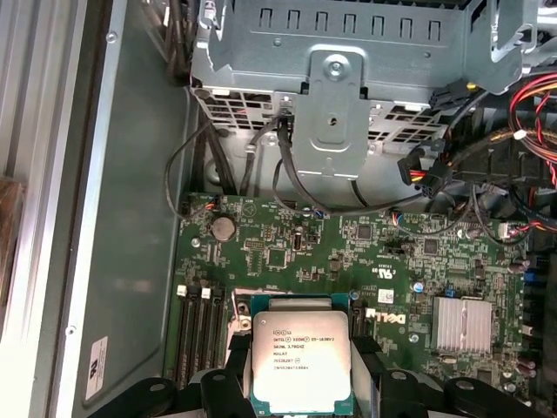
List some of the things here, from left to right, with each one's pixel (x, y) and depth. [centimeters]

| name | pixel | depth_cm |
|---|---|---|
| black memory slot | [190, 313] | 29.5 |
| black memory slot | [202, 325] | 29.2 |
| black cable | [205, 124] | 29.6 |
| black memory slot | [214, 320] | 29.5 |
| black cable | [226, 178] | 31.7 |
| black cable | [244, 187] | 32.0 |
| green motherboard | [393, 278] | 29.7 |
| black cable connector | [412, 162] | 26.4 |
| black cable connector | [439, 175] | 21.5 |
| black cable connector | [455, 94] | 21.5 |
| silver heatsink | [459, 325] | 28.3 |
| black cable | [479, 96] | 21.2 |
| black cable | [489, 235] | 29.3 |
| black cable | [530, 213] | 25.0 |

